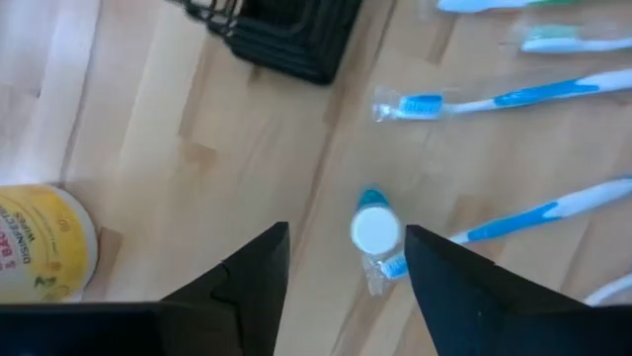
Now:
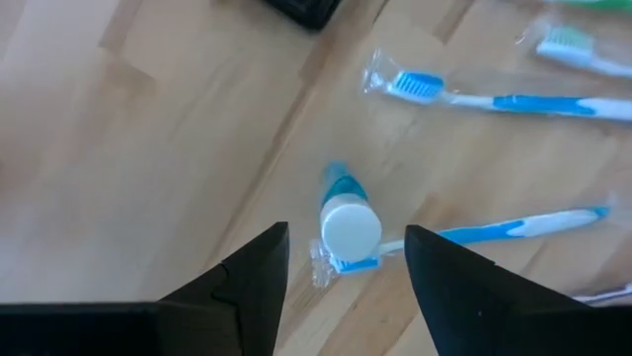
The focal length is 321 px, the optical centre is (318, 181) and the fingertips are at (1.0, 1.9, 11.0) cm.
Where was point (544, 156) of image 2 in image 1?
[561, 138]
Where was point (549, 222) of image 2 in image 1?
[585, 197]
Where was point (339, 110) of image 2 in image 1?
[361, 141]
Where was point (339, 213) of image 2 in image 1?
[363, 218]
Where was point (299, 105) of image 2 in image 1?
[328, 145]
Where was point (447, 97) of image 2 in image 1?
[450, 108]
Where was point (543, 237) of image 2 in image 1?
[586, 214]
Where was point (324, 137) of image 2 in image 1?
[354, 166]
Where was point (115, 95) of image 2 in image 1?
[192, 169]
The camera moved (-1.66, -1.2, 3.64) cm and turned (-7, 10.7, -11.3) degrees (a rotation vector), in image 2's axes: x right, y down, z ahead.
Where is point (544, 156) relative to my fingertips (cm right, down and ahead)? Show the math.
Match in image 1: (561, 138)
Lens distortion: small
Corrected for the turn = (561, 138) rotated by (7, -10.7, 11.3) degrees = (487, 143)
Parallax in x = 487 - 544 = -57 px
Pixels from centre = 487 - 318 = 169 px
Depth = (focal length * move right - pixels from centre * move ahead) / parallax = (321 * (-1.66) - 169 * 3.64) / (-57) = (-532.86 - 615.16) / (-57) = -1148.02 / (-57) = 20.1 cm
Right of the camera ~ 14.3 cm
Down from the camera ~ -1.5 cm
Offset = (right, down, depth) - fingertips = (14.3, -1.5, 20.1) - (1.0, 1.9, 11.0) = (13.3, -3.4, 9.1) cm
Is that point where the fingertips would close? no
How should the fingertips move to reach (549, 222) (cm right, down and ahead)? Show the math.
Match in image 1: (585, 197)
Lens distortion: small
Corrected for the turn = (585, 197) rotated by (7, -10.7, 11.3) degrees = (492, 198)
Parallax in x = 492 - 549 = -57 px
Pixels from centre = 492 - 318 = 174 px
Depth = (focal length * move right - pixels from centre * move ahead) / parallax = (321 * (-1.66) - 174 * 3.64) / (-57) = (-532.86 - 633.36) / (-57) = -1166.22 / (-57) = 20.5 cm
Right of the camera ~ 14.9 cm
Down from the camera ~ 2.7 cm
Offset = (right, down, depth) - fingertips = (14.9, 2.7, 20.5) - (1.0, 1.9, 11.0) = (13.9, 0.8, 9.5) cm
Is that point where the fingertips would close? no
